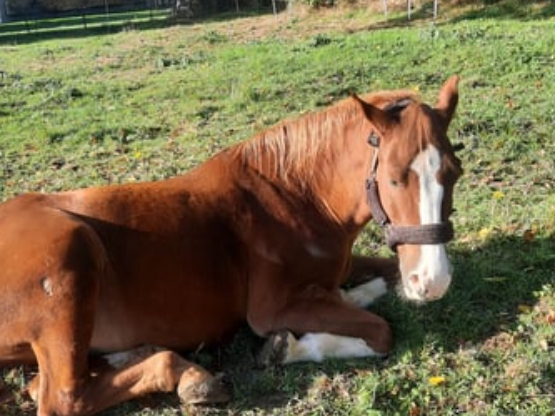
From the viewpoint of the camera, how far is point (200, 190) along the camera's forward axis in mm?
4034

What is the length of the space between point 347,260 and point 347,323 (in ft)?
1.57

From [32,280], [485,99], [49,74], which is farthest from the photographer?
[49,74]

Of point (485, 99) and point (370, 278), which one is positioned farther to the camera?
point (485, 99)

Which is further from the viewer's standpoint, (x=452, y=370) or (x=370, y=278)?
(x=370, y=278)

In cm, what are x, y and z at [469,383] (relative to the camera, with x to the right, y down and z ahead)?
(95, 89, 348)

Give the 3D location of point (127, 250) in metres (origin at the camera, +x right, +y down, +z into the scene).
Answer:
(-0.82, 0.23, 3.62)

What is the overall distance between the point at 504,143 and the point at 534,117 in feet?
3.03

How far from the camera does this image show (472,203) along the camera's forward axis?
18.5 ft

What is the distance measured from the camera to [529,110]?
787 centimetres

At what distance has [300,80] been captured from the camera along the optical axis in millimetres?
10635

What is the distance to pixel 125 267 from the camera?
359 cm

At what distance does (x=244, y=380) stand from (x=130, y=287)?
806 millimetres

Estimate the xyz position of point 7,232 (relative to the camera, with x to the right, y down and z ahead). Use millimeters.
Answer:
(-1427, 128, 3446)

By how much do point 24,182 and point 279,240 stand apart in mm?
3924

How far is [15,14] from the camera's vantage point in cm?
3683

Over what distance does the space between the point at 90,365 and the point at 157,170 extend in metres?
3.40

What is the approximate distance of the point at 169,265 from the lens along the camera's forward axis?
371 centimetres

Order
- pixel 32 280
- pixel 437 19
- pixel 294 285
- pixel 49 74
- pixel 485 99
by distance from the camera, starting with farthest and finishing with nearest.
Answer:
pixel 437 19 → pixel 49 74 → pixel 485 99 → pixel 294 285 → pixel 32 280

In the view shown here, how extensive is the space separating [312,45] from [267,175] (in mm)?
10869

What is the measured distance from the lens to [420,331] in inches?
155

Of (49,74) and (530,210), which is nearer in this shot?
(530,210)

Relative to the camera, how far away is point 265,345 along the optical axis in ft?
12.6
